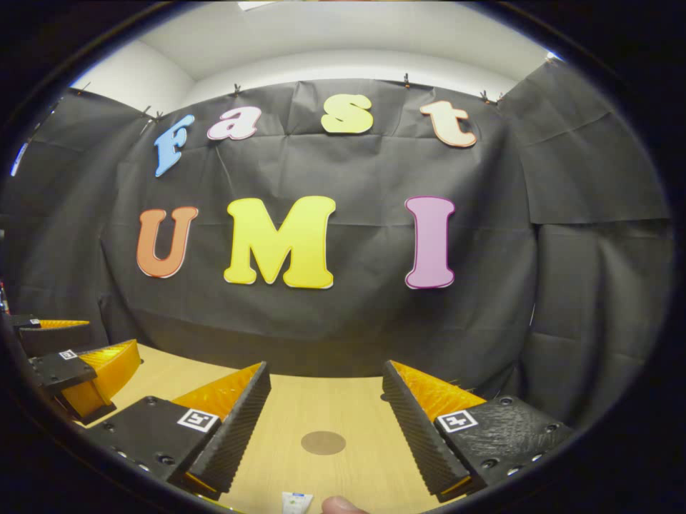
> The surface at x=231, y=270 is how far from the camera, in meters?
In camera coordinates, the surface at x=231, y=270 has a depth of 0.577 m.
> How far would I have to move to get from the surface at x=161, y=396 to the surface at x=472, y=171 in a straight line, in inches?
The surface at x=472, y=171 lies at a distance from the surface at x=161, y=396 of about 42.6 in.
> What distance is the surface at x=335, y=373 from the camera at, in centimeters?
Relative to the camera, the surface at x=335, y=373 sits at a depth of 63.2 cm.
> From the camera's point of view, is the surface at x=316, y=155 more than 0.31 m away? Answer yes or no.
Yes
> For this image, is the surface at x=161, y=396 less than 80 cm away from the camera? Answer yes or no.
Yes
